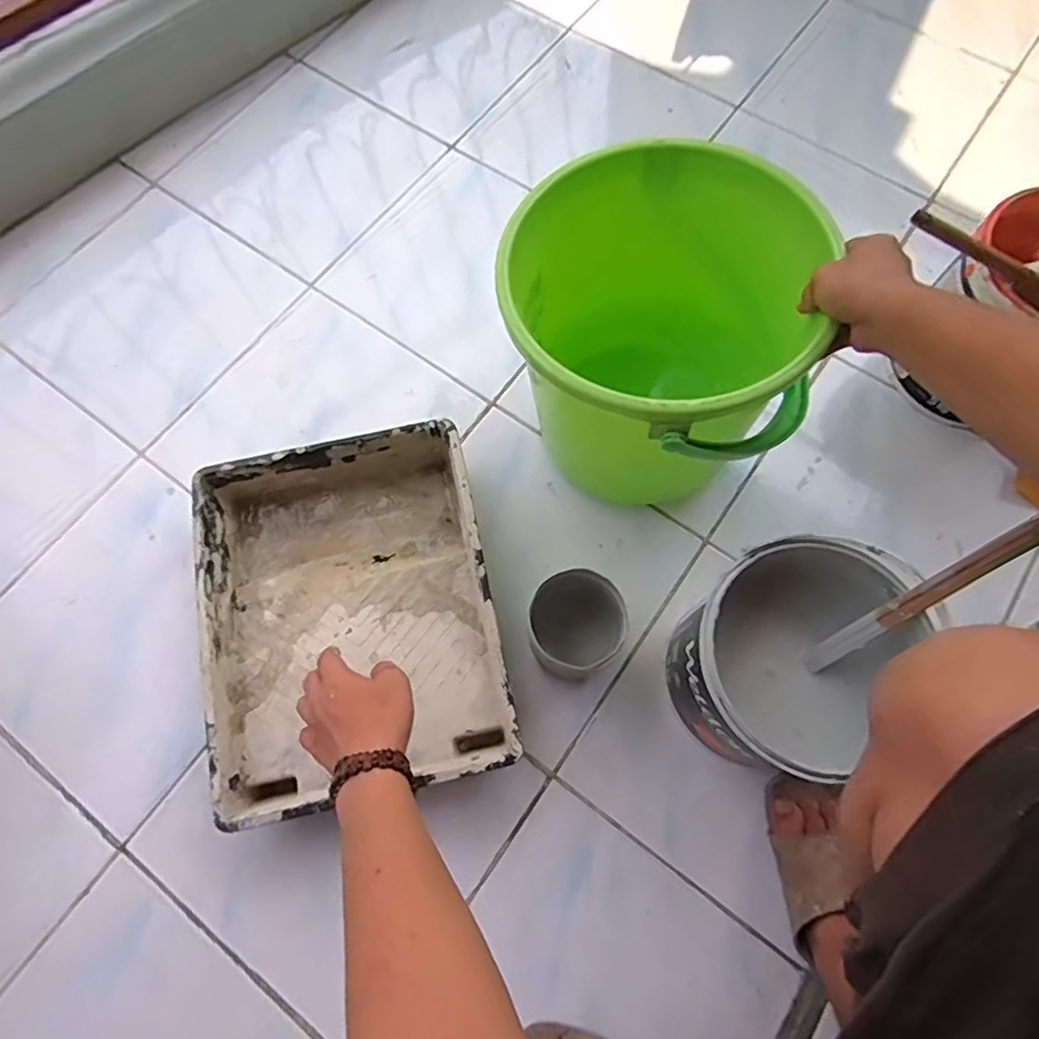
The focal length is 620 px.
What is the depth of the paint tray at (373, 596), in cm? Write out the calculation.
Edges: (248, 457), (322, 810)
True span ≈ 36.8 cm
Span in the image = √((322 - 248)² + (810 - 457)²) = 361 px
Depth = focal length × true span / span in the image = 620 × 36.8 / 361 = 63.2 cm
